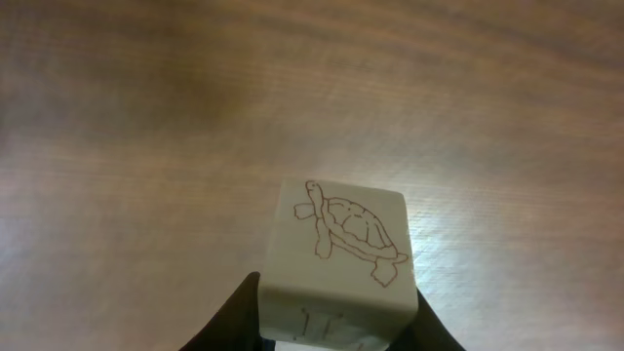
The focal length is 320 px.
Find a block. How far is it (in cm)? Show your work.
Location: (338, 297)
Edges: (267, 255), (413, 277)
Span in the image = √((413 − 267)² + (277 − 255)²) = 148 px
Physical span ≈ 3.4 cm
Distance from the camera = focal length × physical span ÷ span in the image = 320 × 3.4 ÷ 148 = 7.4 cm
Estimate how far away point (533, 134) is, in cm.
18.2
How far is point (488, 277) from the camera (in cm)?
20.8
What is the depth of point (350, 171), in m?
0.161
